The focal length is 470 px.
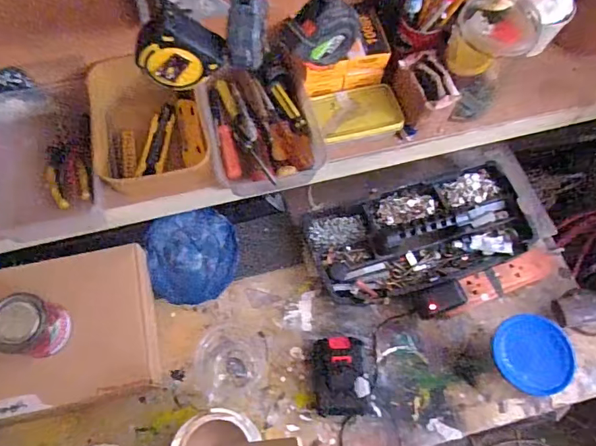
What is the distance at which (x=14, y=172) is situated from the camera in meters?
0.68

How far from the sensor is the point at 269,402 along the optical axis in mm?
680

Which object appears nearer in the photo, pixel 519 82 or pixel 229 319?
pixel 229 319

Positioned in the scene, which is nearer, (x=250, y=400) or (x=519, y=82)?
(x=250, y=400)

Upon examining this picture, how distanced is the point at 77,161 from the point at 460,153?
0.63 metres

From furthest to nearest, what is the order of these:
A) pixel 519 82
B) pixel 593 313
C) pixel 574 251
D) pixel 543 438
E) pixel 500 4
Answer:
1. pixel 543 438
2. pixel 574 251
3. pixel 519 82
4. pixel 593 313
5. pixel 500 4

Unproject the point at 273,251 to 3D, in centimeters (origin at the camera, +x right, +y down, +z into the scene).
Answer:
(-4.1, 4.8, 77.5)

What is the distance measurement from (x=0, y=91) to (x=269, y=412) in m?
0.59

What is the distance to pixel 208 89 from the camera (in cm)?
72.6

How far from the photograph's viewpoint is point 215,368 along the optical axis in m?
0.69

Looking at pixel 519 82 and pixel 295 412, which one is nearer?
pixel 295 412

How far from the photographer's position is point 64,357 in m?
0.71

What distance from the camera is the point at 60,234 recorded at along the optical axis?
0.63 m

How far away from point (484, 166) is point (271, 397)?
52.8cm

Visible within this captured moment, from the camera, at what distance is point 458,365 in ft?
2.33

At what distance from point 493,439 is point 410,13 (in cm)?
112.8

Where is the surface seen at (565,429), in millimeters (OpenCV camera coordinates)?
(702, 542, 1266)

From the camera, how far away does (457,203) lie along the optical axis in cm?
80.4

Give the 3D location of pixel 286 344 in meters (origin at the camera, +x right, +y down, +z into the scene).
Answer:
(-0.018, 0.185, 0.716)

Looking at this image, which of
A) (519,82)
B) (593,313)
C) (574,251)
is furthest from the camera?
(574,251)

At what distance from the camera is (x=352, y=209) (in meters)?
0.81

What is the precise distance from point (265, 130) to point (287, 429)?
1.408ft

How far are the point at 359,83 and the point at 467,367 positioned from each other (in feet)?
1.48
